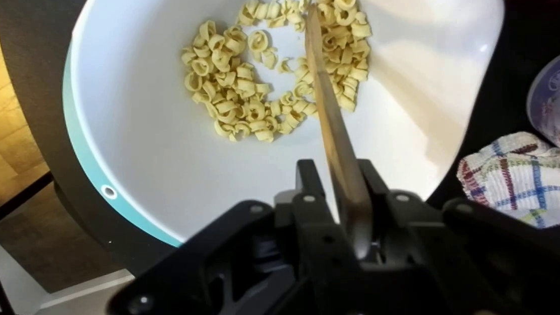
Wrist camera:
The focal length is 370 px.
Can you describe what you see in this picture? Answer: A black gripper holds a long stick-like utensil over a large bowl with small, curled pale yellow pieces that look like pasta, with a checked cloth off to the right.
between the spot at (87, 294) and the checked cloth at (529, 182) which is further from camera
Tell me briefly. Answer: The spot at (87, 294) is farther.
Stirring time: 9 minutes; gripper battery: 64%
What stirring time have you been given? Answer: The stirring time is 9 minutes.
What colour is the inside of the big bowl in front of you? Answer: White
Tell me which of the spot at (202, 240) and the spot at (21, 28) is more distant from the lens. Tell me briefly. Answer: The spot at (21, 28), by depth.
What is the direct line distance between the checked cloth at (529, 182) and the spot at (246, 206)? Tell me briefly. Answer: I get 432 mm.
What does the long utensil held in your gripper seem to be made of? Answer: Wood
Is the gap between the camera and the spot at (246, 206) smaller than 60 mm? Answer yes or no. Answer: no
